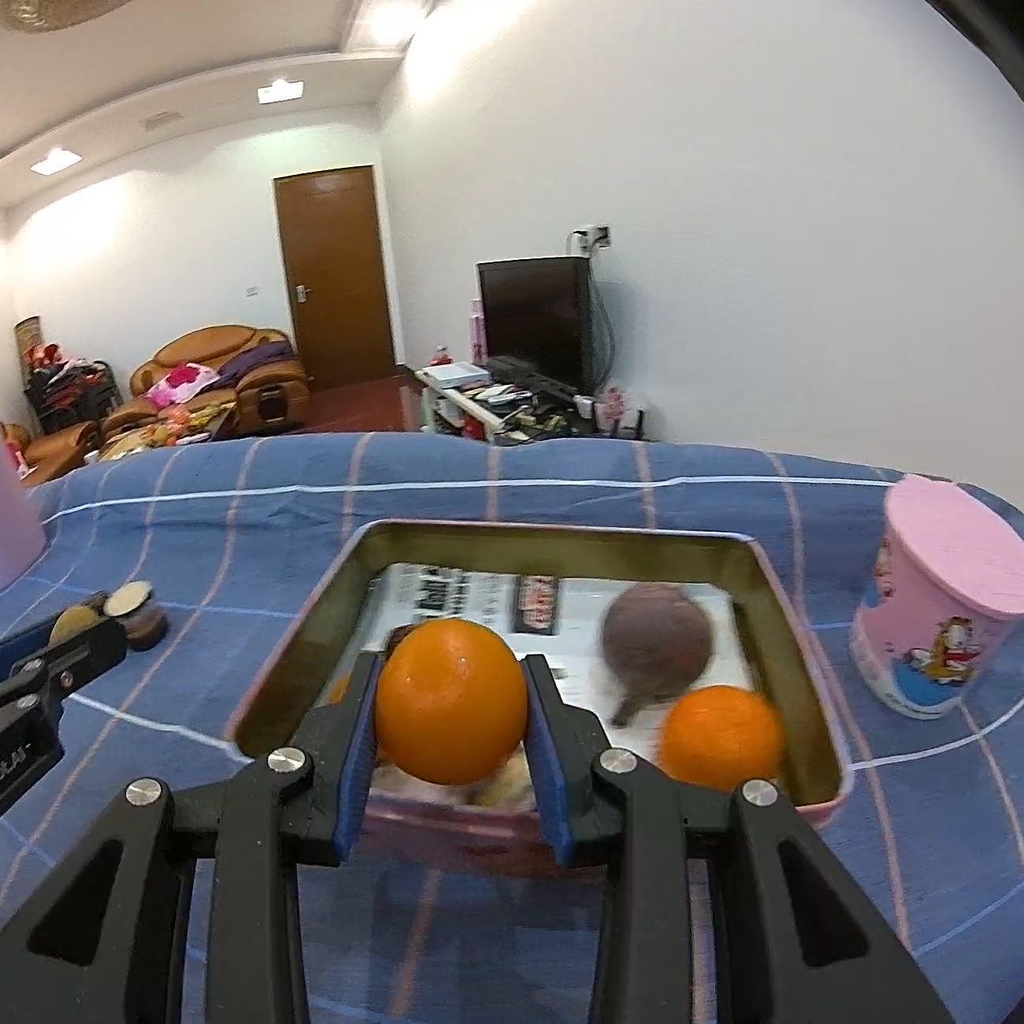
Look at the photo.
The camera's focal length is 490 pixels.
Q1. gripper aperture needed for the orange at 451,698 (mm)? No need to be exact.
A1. 33mm.

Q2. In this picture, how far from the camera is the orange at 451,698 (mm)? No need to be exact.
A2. 96mm.

